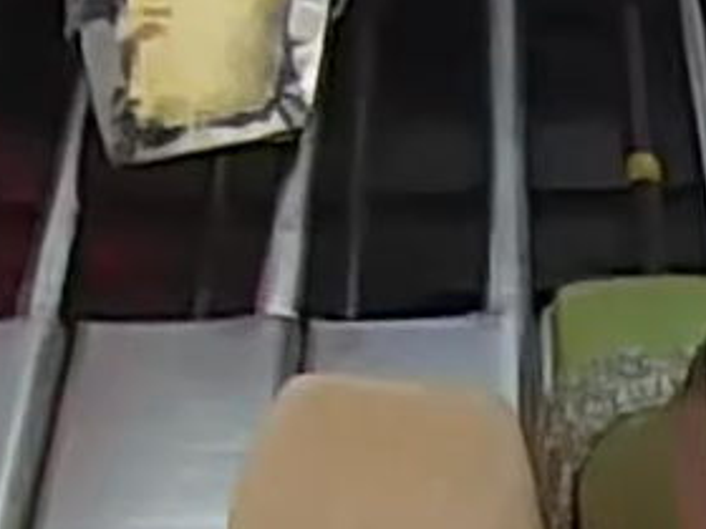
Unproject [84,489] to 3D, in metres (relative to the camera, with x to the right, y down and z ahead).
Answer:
(-0.067, 0.056, 0.487)

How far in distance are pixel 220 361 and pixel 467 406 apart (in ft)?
0.219

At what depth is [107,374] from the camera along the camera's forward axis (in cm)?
51.4

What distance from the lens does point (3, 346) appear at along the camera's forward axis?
52.5 cm

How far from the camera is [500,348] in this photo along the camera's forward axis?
509 mm

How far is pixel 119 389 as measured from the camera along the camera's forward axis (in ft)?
1.670

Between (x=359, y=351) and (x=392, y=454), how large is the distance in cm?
4.1

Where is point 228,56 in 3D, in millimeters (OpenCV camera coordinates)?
(-36, -61, 561)

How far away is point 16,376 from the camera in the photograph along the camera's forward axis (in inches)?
20.33

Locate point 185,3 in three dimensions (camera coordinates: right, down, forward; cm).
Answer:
(-4.9, -7.7, 56.5)

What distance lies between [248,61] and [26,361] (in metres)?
0.111

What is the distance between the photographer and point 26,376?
0.515 metres

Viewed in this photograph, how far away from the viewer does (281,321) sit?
52.3 centimetres

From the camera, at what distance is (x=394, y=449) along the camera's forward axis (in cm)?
48.5

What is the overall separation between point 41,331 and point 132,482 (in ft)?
0.206

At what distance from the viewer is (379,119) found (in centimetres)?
91.9
